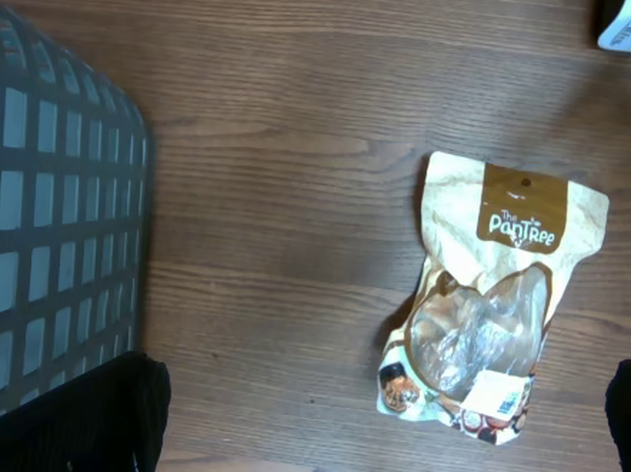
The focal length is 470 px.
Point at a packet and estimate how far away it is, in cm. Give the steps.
Position in the image: (511, 221)
Edge pixels: (461, 429), (522, 173)
Apparent size = sqrt((522 - 461)**2 + (429 - 173)**2) = 263 px
True size ~ 21.1 cm
Distance from the camera = focal length * true size / apparent size = 470 * 21.1 / 263 = 37.7 cm
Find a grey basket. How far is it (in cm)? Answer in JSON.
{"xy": [39, 143], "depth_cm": 22.4}
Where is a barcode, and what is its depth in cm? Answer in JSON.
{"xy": [508, 402], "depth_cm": 37.2}
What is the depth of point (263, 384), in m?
0.40
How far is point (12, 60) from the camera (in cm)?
20.1
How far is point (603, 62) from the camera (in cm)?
39.4
